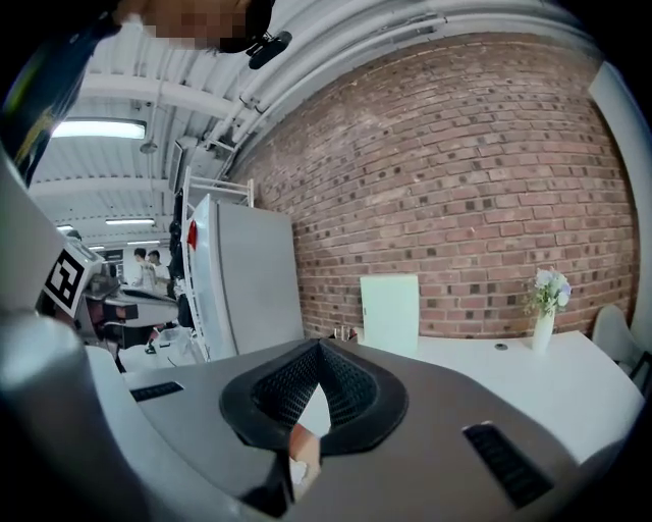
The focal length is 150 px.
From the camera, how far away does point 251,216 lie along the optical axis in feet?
2.51

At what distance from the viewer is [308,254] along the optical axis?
103.5cm

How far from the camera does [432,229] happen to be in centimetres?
59.2

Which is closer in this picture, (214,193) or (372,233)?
(372,233)

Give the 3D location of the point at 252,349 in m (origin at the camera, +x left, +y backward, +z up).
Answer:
(0.382, -0.701, -0.460)

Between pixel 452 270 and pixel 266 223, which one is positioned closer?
pixel 452 270

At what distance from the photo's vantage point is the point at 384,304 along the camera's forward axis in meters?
0.62

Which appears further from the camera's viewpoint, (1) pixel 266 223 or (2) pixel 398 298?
(1) pixel 266 223

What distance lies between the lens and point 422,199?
1.977 ft

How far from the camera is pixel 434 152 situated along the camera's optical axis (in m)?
0.53

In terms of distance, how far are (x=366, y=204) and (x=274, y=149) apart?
106.1cm

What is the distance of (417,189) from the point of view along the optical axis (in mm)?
609

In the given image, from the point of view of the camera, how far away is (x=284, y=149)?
1100 millimetres

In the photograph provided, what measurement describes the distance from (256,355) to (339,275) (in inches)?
32.75

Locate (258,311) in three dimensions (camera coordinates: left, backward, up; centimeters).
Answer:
(35.7, -76.4, -26.8)

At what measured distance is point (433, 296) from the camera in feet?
2.00

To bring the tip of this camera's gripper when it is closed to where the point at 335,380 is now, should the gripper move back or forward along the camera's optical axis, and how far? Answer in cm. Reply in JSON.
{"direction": "back", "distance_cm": 2.5}

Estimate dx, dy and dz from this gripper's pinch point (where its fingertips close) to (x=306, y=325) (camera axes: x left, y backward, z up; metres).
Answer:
(0.139, -1.006, -0.435)

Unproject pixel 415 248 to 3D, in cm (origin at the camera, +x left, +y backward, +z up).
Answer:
(-40.7, -64.6, 5.8)

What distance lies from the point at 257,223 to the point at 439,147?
0.98m

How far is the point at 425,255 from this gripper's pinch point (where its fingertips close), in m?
0.69

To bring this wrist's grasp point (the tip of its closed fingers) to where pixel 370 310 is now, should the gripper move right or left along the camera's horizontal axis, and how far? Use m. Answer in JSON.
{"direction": "right", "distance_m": 0.208}

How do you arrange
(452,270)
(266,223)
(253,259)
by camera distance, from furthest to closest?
(266,223)
(253,259)
(452,270)

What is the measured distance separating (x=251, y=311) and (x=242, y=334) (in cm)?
12.5

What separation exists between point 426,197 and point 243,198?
1.47m

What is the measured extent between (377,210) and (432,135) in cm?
46.6

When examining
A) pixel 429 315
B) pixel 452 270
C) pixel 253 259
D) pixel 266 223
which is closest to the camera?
pixel 452 270
